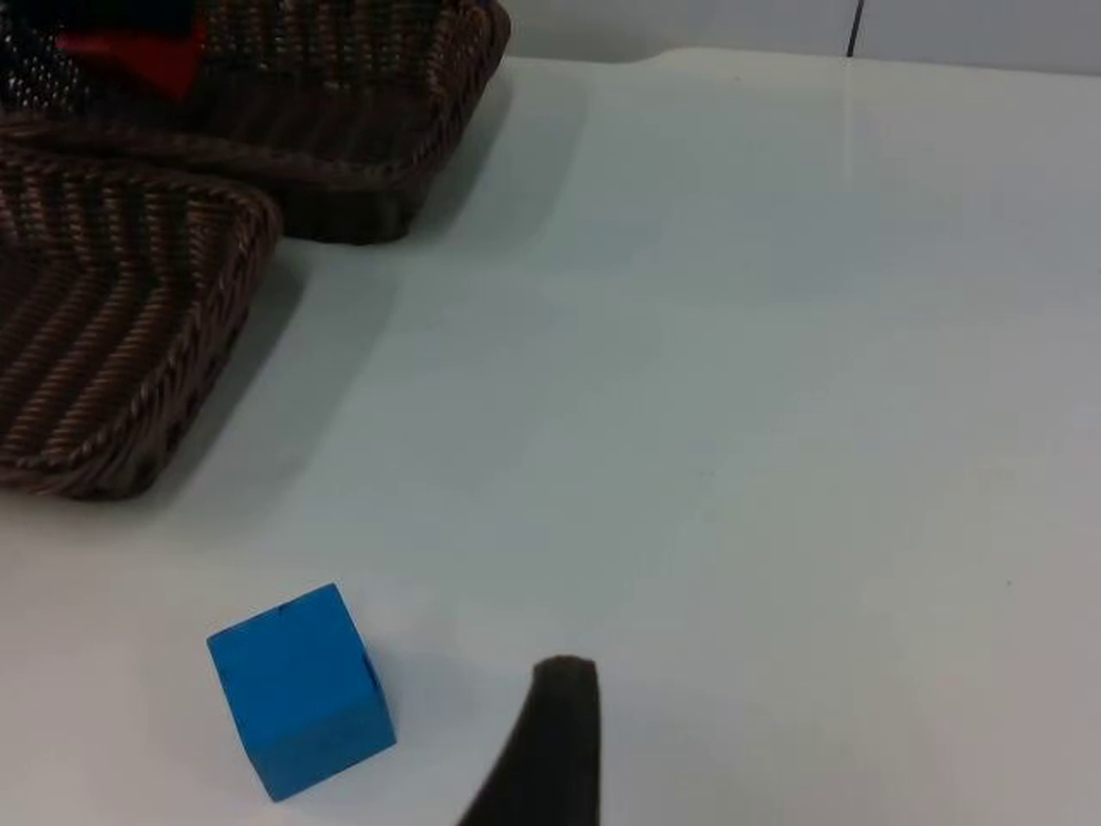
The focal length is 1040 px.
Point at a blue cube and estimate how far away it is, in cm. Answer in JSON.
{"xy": [301, 690], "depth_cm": 37.0}
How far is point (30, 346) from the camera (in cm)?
52.8
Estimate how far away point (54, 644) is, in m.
0.44
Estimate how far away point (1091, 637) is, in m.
0.43
